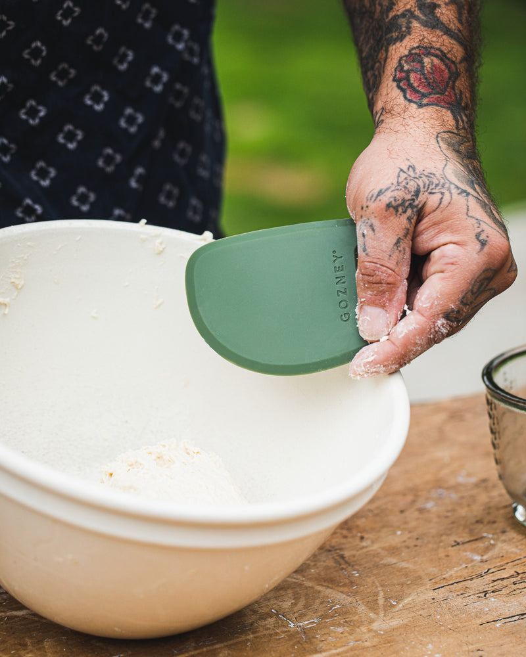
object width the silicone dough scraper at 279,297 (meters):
0.115
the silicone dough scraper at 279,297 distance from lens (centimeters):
69.3
